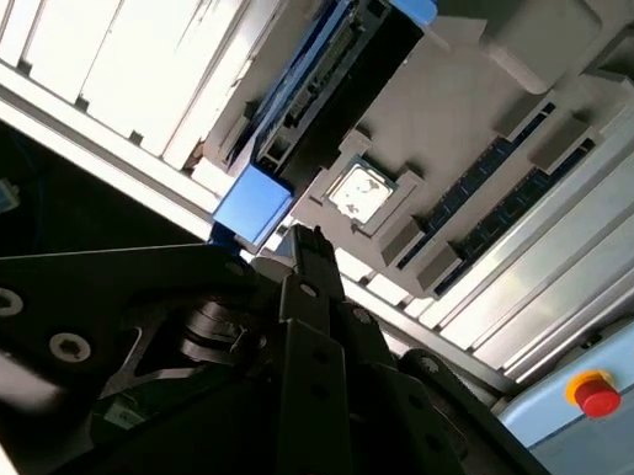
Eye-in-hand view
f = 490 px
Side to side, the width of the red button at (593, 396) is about 1.2 inches.
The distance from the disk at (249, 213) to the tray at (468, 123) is 8.0 inches.
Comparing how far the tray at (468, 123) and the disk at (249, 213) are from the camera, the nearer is the disk.
